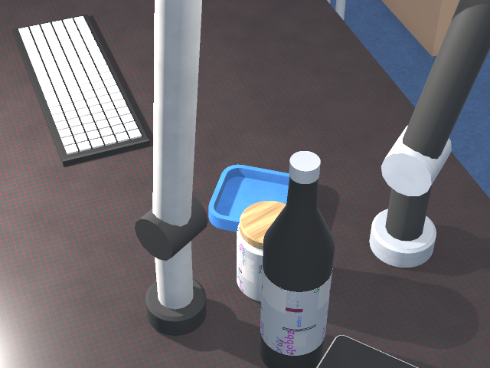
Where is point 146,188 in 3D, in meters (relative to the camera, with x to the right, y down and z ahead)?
(-0.138, 0.006, 1.335)

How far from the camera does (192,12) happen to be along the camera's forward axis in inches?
32.99

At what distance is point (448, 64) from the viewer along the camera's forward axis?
1020 millimetres

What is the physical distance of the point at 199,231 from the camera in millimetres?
1068

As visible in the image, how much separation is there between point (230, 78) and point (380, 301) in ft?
1.641

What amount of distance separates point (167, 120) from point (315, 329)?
0.986ft

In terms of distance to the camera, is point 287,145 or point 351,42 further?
point 351,42

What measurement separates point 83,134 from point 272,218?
38.7cm

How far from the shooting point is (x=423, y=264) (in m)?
1.234

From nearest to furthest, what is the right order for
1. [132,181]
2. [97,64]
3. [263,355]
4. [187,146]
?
[187,146] → [263,355] → [132,181] → [97,64]

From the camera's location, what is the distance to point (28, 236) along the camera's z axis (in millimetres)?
1263

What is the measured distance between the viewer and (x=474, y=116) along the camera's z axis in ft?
9.496

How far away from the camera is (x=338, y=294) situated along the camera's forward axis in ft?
3.923

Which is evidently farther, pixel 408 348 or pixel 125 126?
pixel 125 126

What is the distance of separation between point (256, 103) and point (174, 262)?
465 mm

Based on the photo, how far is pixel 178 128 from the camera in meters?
0.931

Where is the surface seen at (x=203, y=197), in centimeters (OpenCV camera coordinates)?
(-5.8, 1.9, 132.2)
